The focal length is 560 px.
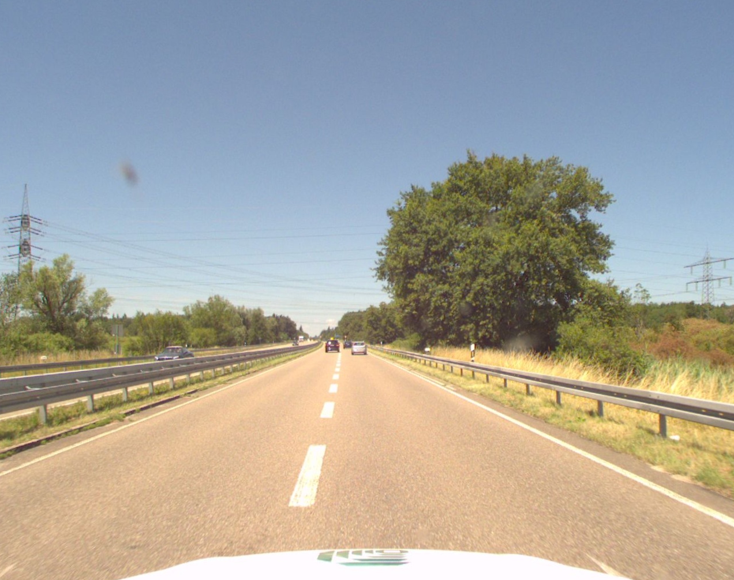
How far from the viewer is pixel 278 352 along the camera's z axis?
149 feet

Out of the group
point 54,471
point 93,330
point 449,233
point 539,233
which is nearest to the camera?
point 54,471

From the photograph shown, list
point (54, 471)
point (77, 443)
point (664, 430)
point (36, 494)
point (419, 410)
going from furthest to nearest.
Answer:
point (419, 410) → point (77, 443) → point (664, 430) → point (54, 471) → point (36, 494)

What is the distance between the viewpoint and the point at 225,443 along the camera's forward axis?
27.4 ft

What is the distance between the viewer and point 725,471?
599cm

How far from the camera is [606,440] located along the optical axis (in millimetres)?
7935

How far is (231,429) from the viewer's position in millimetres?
9836

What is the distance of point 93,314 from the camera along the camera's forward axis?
2410 inches

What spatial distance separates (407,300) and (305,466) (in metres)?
37.2

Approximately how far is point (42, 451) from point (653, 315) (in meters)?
52.1

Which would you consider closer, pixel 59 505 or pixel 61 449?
pixel 59 505

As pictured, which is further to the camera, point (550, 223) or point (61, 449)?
point (550, 223)

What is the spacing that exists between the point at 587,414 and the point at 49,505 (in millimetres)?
8822

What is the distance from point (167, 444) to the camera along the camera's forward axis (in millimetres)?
8222

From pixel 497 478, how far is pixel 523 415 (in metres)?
5.39

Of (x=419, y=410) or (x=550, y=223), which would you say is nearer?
(x=419, y=410)

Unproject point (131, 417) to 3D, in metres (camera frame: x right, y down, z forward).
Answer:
(-4.85, 2.59, 11.22)

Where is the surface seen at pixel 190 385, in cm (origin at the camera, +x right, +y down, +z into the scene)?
(-610, 324, 1894)

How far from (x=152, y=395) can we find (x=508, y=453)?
11791mm

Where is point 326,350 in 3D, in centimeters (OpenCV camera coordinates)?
(-547, 809, 7475)

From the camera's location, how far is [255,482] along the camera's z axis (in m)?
5.82

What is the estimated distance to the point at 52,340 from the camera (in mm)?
51828

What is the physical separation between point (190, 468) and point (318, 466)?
5.06ft
